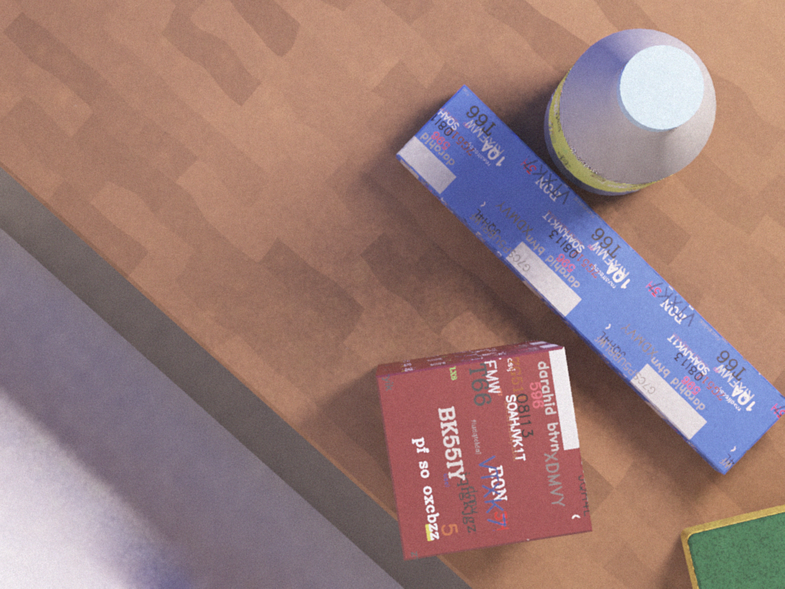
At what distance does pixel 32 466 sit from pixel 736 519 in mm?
306

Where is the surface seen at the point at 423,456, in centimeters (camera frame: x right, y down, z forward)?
(1.1, 6.0, 104.8)

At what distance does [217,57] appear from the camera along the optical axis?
4.090ft

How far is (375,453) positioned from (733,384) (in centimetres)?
16.0

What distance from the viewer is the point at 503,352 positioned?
1.101m

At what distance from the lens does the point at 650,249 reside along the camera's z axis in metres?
1.246

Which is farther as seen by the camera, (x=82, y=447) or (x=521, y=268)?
(x=82, y=447)

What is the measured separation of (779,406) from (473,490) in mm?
214

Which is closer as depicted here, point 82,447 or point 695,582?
point 695,582

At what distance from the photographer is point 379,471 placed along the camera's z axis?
49.06 inches

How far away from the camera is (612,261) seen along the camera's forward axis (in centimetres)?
121.1

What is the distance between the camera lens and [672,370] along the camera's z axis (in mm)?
1211

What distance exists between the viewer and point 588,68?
1.094 meters

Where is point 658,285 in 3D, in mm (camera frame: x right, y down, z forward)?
(114, -4, 1211)

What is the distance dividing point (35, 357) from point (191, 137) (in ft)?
1.270

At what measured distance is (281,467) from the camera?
7.131ft

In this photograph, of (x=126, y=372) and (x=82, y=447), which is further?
(x=126, y=372)
